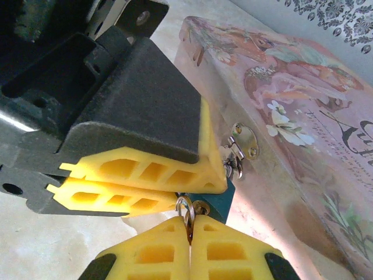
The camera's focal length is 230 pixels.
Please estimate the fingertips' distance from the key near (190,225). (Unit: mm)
12 mm
